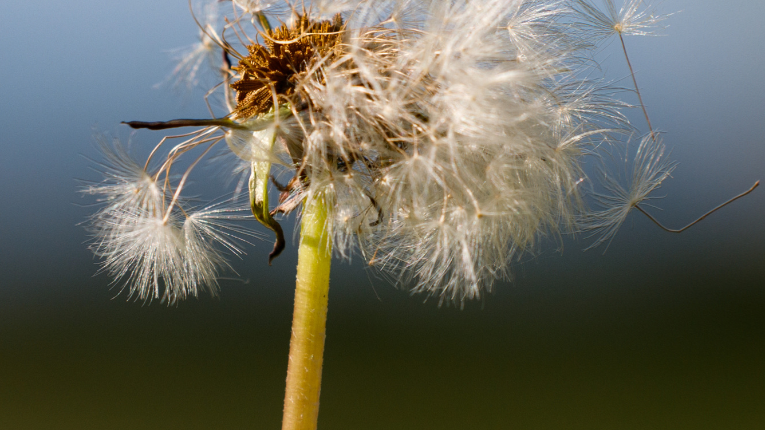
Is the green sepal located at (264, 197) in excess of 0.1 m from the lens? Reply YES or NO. NO
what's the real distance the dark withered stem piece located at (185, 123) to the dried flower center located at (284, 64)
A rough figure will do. 0.01 m
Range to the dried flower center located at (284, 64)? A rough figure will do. 0.06 m
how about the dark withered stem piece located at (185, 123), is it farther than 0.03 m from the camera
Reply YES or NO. YES
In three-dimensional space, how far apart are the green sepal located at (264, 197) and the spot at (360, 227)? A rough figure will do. 0.01 m
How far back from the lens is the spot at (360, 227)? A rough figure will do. 0.06 m
